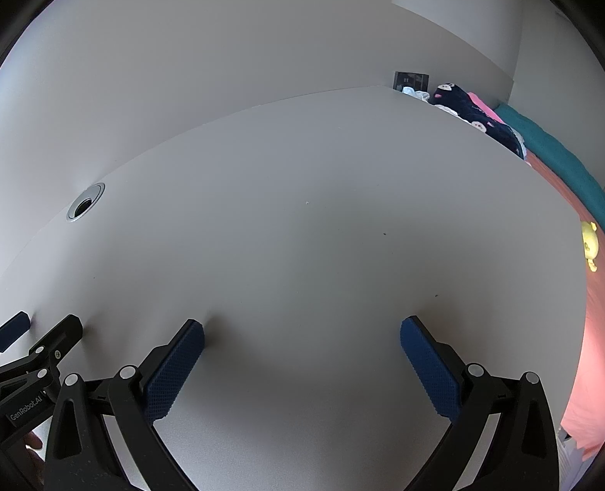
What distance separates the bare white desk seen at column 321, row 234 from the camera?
Maybe 14.9 cm.
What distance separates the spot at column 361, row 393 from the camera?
Maybe 9.2 cm.
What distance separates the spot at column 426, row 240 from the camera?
Maybe 14.6 cm.
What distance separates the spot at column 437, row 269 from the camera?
Maybe 13.2 cm.
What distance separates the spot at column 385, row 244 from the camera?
Maybe 14.4 cm.
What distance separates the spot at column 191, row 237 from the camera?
Maybe 15.0 cm.
